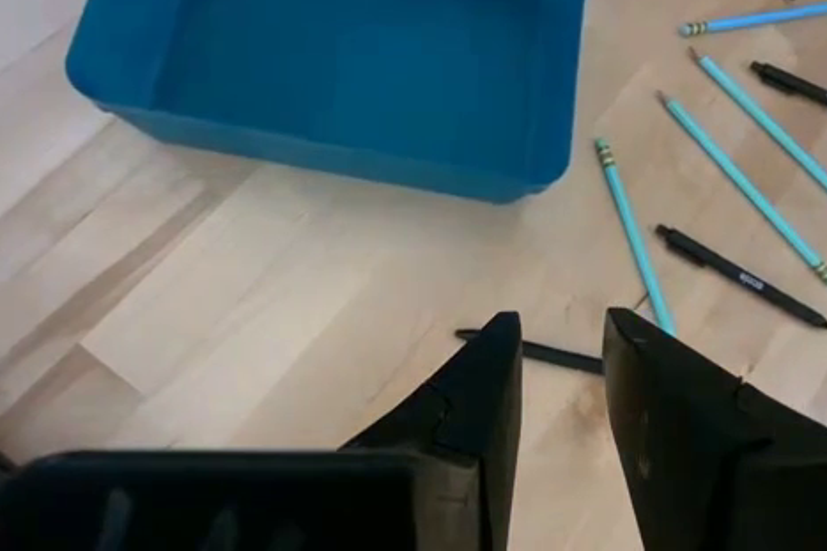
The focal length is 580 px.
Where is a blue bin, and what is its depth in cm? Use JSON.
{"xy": [340, 43], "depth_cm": 37.5}
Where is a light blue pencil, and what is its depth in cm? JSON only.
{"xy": [813, 259], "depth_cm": 41.1}
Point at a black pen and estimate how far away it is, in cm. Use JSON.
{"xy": [687, 248], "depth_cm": 38.9}
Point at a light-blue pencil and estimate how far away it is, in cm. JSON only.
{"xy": [636, 241], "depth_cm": 38.5}
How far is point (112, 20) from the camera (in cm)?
29.5
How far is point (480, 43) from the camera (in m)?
0.40
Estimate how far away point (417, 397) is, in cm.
7.1
